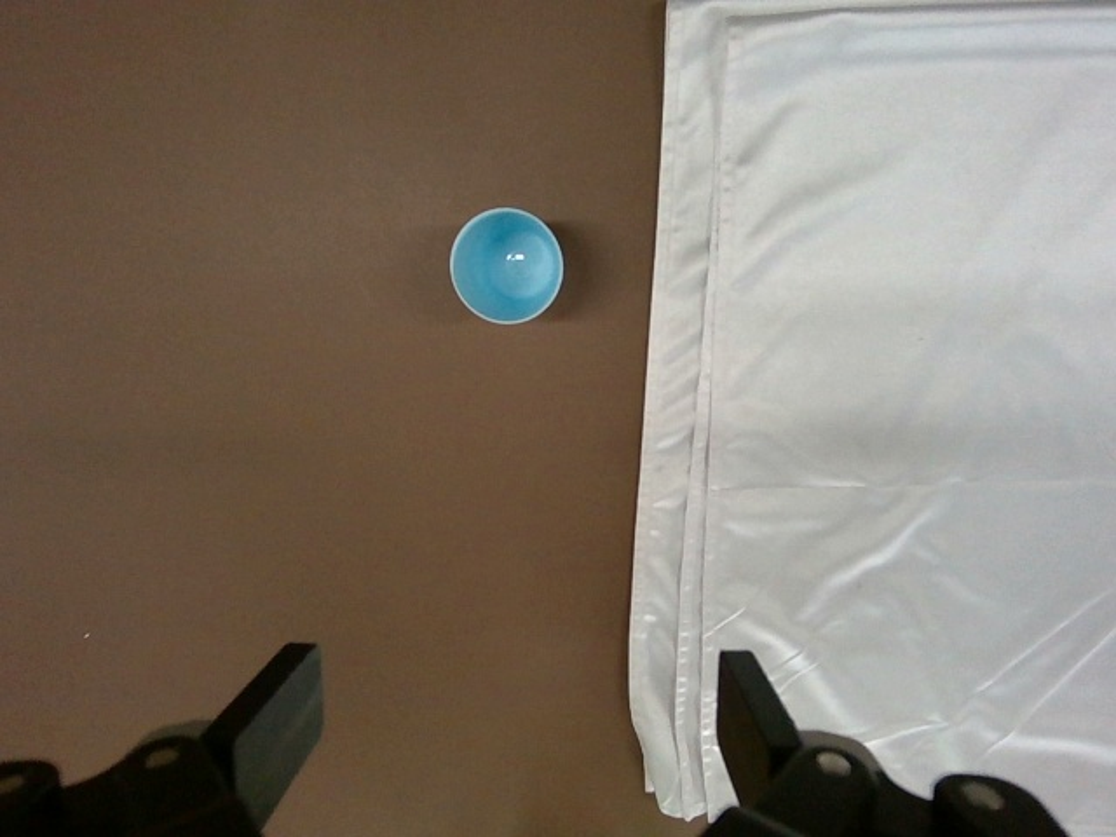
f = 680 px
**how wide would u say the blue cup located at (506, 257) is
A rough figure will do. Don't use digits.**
three inches

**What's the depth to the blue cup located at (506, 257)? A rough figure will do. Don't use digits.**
twenty inches

